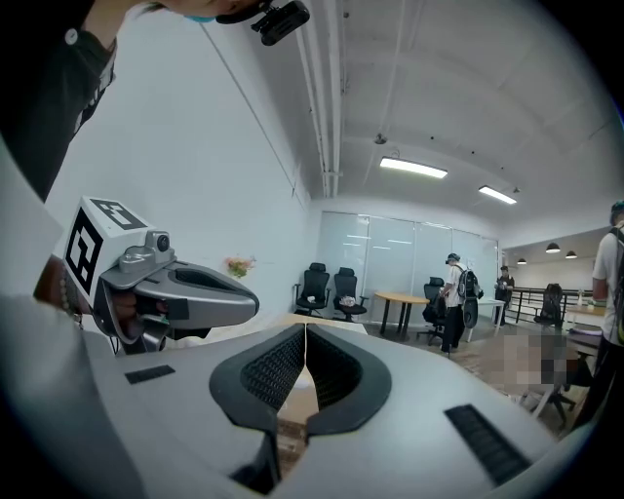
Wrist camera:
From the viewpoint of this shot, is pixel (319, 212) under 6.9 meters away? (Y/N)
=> Y
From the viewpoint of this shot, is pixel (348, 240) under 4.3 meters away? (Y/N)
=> Y
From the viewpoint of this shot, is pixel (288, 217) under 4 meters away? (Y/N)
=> Y
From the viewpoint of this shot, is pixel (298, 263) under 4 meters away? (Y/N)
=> Y
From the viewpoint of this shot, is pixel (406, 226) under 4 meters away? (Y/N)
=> Y
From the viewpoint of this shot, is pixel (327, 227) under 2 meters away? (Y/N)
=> N
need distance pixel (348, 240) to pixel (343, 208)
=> 0.71 meters
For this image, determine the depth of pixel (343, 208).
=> 3.07 meters
